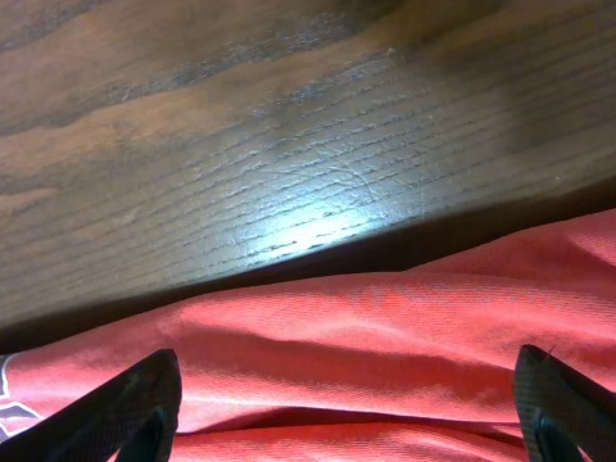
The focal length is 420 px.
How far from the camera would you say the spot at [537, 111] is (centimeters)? 12.3 cm.
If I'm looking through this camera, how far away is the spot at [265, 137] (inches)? 5.5 in.
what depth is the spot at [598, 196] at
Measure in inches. 5.1 in.
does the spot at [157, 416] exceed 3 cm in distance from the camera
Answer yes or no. Yes.
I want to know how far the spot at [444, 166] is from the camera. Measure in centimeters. 13.4 cm.
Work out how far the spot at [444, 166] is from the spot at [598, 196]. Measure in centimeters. 5.3 cm.
